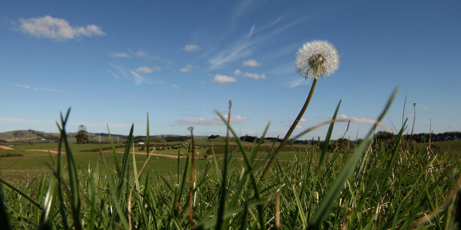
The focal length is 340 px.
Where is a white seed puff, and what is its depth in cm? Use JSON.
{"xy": [315, 52], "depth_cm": 35.2}
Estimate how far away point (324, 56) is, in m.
0.34
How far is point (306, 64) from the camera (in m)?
0.35
